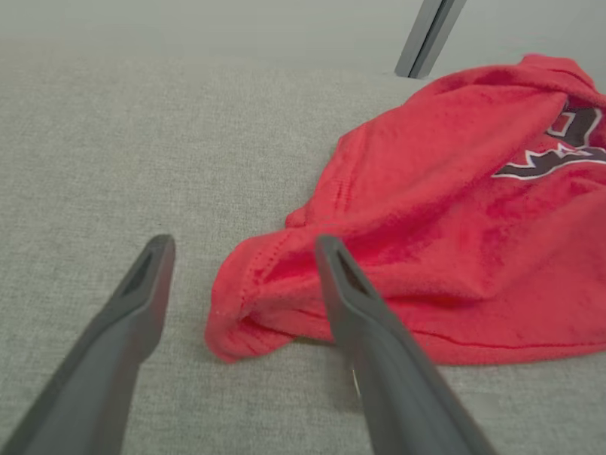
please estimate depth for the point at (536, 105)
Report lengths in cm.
22.6 cm
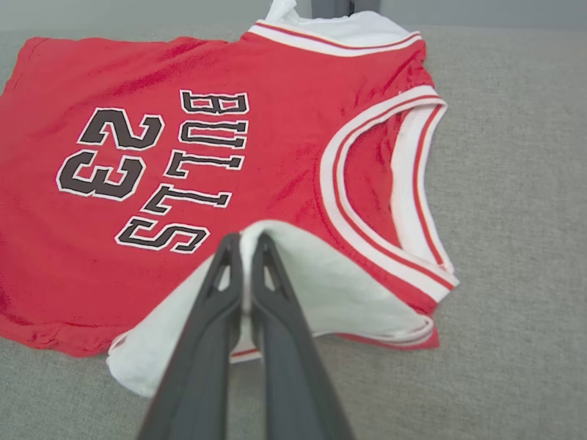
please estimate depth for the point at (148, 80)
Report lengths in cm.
32.3 cm
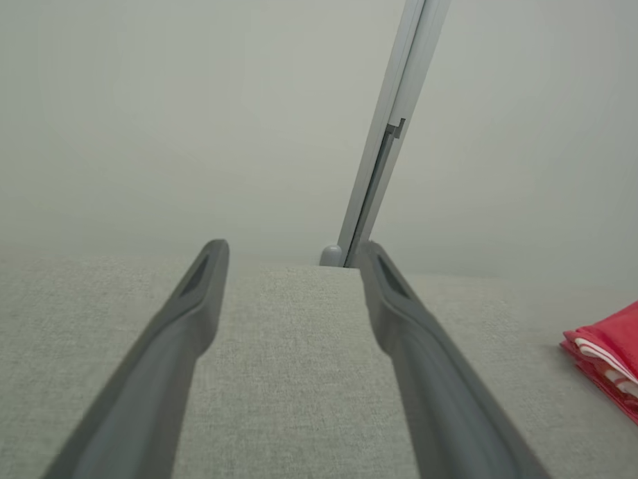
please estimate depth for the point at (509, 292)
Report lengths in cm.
40.7 cm
